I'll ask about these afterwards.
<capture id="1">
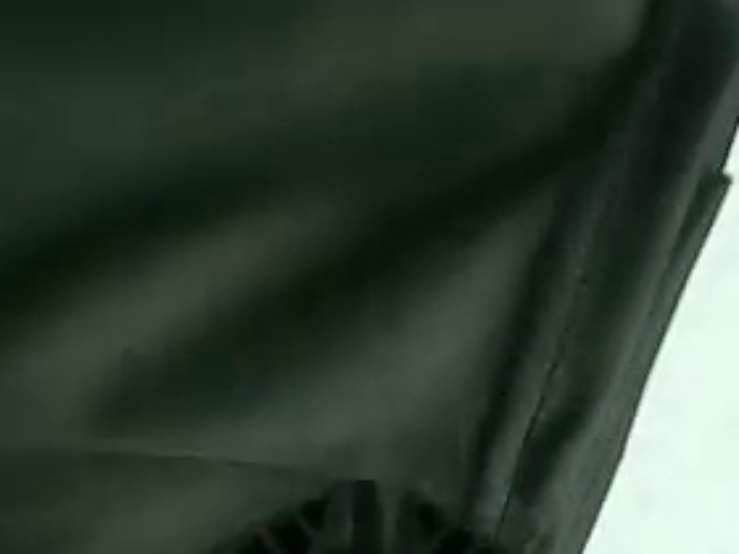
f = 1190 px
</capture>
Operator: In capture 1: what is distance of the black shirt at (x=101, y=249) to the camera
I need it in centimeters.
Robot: 22.2 cm.
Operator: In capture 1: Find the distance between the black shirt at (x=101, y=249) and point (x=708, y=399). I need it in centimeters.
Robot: 11.8 cm.
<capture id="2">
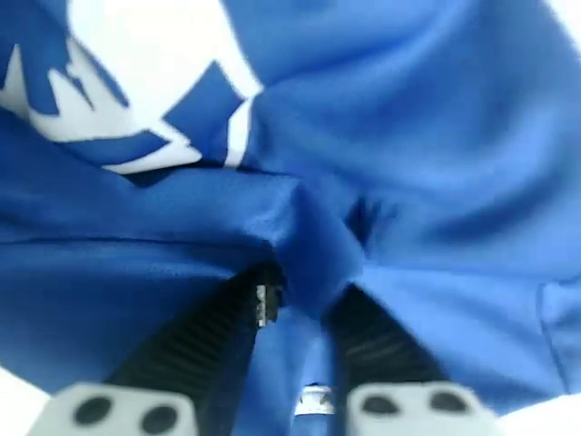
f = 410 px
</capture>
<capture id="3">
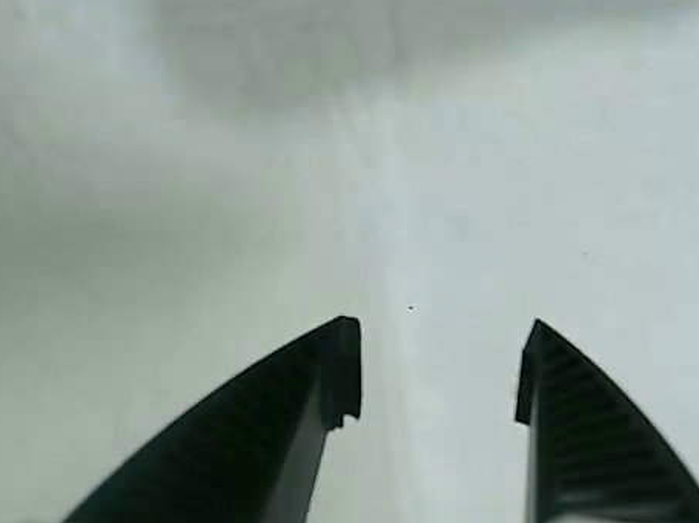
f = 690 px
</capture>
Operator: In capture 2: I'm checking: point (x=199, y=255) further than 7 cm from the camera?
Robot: Yep.
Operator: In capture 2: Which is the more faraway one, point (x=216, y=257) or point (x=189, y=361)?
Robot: Point (x=216, y=257).
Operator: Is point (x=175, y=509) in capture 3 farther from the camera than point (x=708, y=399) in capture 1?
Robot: Nope.
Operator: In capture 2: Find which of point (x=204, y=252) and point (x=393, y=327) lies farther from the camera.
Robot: Point (x=204, y=252).
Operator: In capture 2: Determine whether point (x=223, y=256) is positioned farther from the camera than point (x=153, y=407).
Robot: Yep.
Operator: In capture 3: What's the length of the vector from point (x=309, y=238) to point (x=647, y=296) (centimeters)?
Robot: 10.4 cm.
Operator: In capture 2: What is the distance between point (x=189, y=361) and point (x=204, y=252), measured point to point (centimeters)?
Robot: 4.5 cm.
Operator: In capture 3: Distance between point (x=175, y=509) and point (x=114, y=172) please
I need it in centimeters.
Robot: 13.4 cm.
